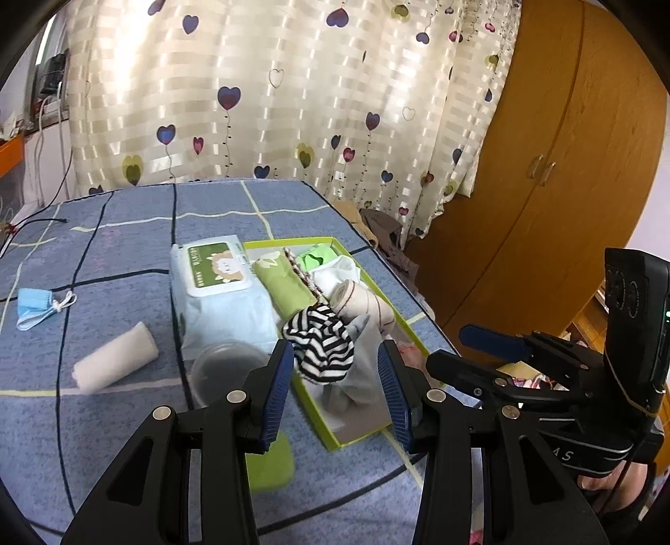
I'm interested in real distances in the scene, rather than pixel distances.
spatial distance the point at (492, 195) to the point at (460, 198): 147 mm.
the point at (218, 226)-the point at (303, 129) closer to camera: The point at (218, 226).
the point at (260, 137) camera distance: 569 mm.
